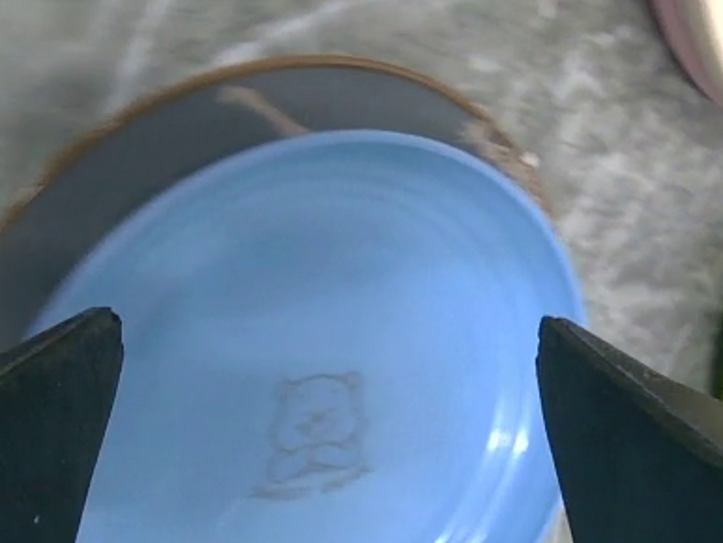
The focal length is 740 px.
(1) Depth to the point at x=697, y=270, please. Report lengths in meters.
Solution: 0.347
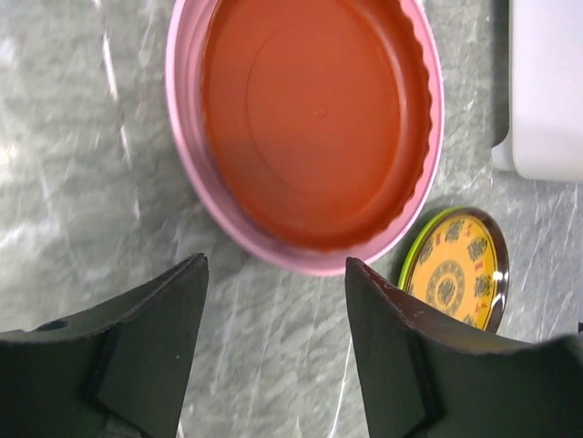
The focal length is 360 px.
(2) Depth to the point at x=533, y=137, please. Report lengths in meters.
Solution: 0.315
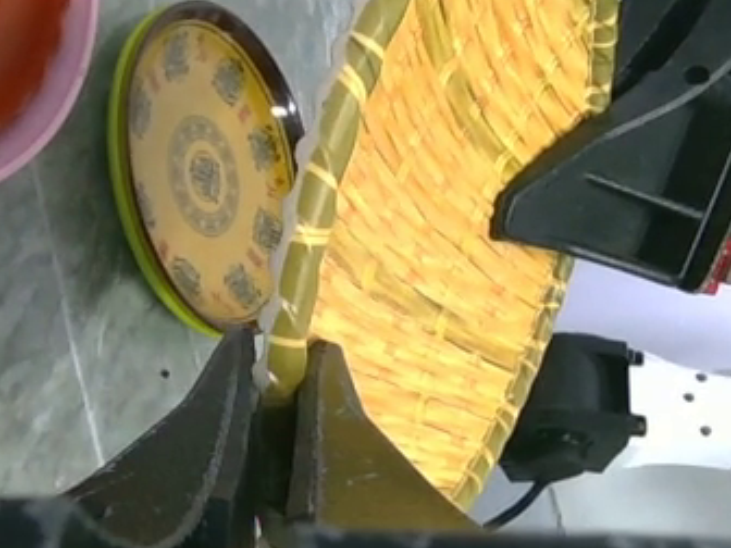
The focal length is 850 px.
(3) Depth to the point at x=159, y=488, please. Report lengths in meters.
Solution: 0.081
